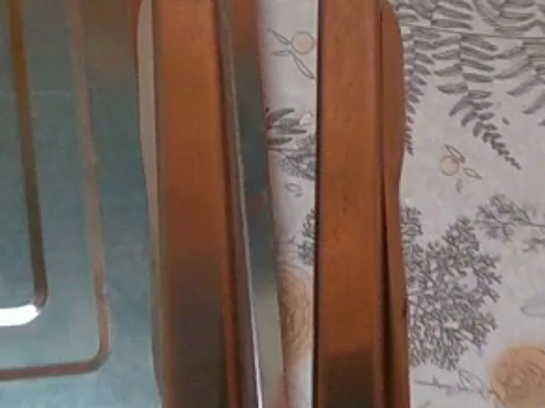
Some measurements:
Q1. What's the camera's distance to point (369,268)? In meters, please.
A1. 0.082 m

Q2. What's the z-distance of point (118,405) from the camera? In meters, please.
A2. 0.269 m

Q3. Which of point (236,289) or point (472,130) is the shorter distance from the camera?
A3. point (236,289)

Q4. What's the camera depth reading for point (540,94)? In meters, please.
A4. 0.285 m

